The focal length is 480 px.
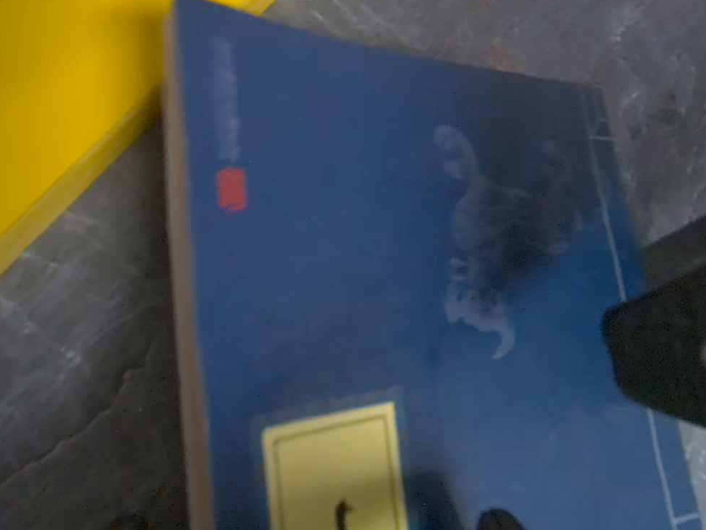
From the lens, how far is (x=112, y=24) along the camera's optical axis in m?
0.104

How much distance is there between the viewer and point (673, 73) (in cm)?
18.2

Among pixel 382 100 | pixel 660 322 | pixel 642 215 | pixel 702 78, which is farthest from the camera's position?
pixel 702 78

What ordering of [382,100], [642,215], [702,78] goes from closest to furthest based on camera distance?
[382,100]
[642,215]
[702,78]

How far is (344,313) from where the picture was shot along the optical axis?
0.094 metres

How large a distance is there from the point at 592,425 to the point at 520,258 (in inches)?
1.54

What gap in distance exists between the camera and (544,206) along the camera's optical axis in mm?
126

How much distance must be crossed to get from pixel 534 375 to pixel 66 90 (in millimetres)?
117

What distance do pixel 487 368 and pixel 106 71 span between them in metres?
0.103

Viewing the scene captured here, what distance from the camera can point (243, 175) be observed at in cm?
9.0

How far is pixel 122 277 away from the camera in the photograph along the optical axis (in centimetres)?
10.4

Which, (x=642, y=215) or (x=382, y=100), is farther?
(x=642, y=215)

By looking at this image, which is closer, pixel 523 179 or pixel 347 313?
pixel 347 313

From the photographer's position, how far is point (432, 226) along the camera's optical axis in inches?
4.27

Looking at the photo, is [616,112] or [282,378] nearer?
[282,378]

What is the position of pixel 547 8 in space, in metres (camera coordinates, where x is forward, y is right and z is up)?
(0.168, 0.063, 0.079)

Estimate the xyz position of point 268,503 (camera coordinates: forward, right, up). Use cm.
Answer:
(8.0, -1.4, -3.7)

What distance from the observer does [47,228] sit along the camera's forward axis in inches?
3.97

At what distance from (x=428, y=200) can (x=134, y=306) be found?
69mm

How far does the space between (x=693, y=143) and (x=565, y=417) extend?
4.60 inches

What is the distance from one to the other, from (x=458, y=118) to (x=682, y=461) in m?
0.099

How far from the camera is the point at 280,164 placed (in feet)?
0.309

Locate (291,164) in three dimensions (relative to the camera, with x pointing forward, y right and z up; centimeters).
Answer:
(9.5, -1.3, 1.9)
